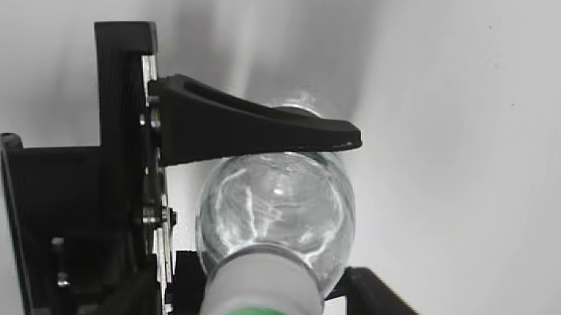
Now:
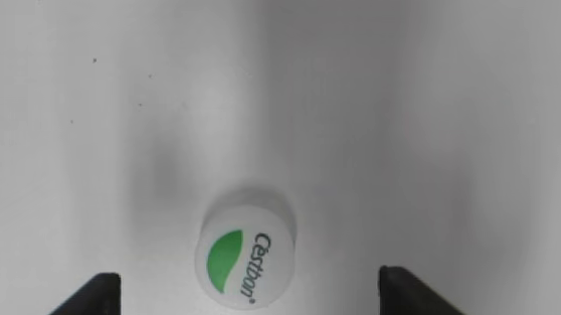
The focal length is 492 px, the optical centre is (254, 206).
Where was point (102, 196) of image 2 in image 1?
[483, 185]
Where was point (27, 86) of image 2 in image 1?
[470, 118]
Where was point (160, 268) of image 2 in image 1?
[498, 231]
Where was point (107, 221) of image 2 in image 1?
[479, 199]
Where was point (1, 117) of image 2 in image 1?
[446, 131]
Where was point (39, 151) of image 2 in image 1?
[459, 154]
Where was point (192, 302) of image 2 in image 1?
[508, 253]
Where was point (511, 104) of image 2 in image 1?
out of view
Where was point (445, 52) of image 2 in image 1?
out of view
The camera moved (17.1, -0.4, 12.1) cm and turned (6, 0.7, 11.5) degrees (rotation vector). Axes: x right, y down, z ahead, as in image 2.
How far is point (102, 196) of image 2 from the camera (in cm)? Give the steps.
In image 1: (483, 185)
Lens distortion: small
Without the rotation = (483, 185) rotated by (-6, -0.7, -11.5) degrees = (471, 192)
Shift in x = 471 - 102 = 369 px
Pixels from centre = 471 - 254 = 217 px
Depth = (focal length * move right - pixels from centre * move ahead) / shift = (492 * 17.1 - 217 * 12.1) / 369 = (8413.2 - 2625.7) / 369 = 5787.5 / 369 = 15.7 cm
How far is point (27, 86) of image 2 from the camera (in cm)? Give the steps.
In image 1: (470, 118)
Lens distortion: small
Without the rotation = (470, 118) rotated by (-6, -0.7, -11.5) degrees = (443, 131)
Shift in x = 443 - 27 = 416 px
Pixels from centre = 443 - 254 = 189 px
Depth = (focal length * move right - pixels from centre * move ahead) / shift = (492 * 17.1 - 189 * 12.1) / 416 = (8413.2 - 2286.9) / 416 = 6126.3 / 416 = 14.7 cm
